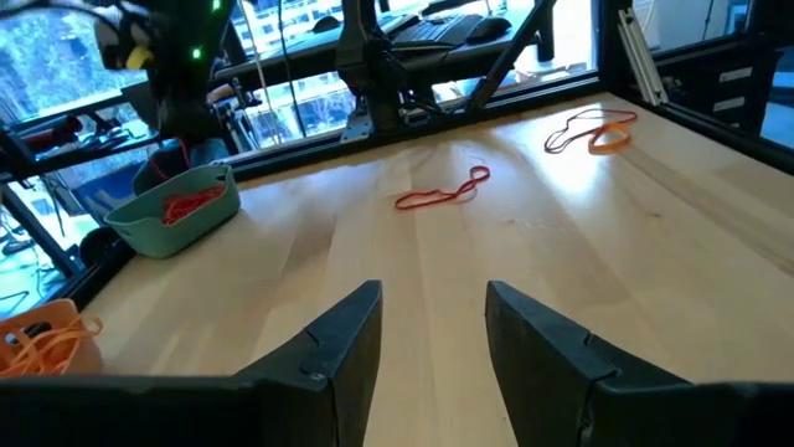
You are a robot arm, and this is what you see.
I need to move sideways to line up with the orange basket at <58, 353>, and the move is 27.4 cm left.
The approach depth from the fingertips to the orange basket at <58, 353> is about 15.8 cm.
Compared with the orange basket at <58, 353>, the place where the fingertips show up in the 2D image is higher.
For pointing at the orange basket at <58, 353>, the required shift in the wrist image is down.
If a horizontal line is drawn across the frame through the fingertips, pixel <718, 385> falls below it.
